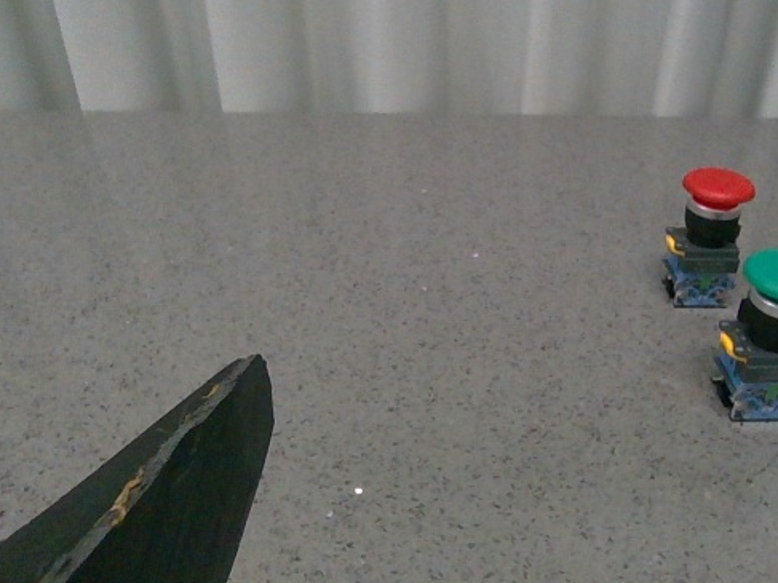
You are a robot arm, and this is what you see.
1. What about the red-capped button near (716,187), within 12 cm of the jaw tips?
nope
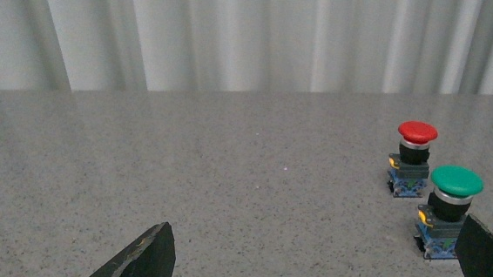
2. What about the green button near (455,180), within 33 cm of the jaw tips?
yep
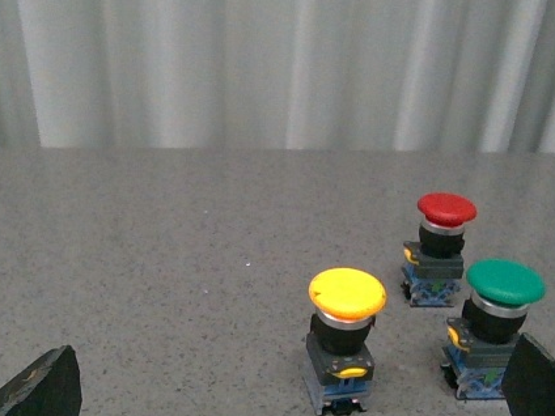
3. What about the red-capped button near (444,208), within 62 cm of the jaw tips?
yep
